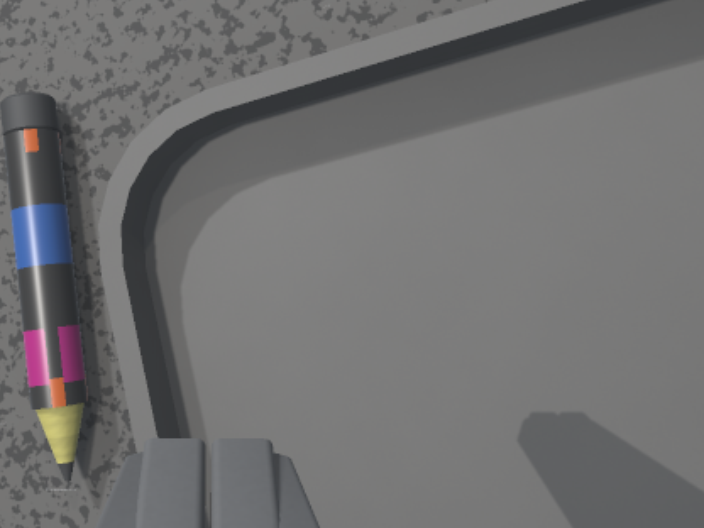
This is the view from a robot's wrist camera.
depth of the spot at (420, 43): 229mm
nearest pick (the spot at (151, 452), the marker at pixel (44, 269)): The spot at (151, 452)
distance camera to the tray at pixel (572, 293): 240mm
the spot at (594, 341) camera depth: 239mm
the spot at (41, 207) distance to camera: 248mm
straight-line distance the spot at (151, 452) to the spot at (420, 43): 169mm
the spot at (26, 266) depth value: 247mm
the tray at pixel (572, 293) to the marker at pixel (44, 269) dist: 152mm
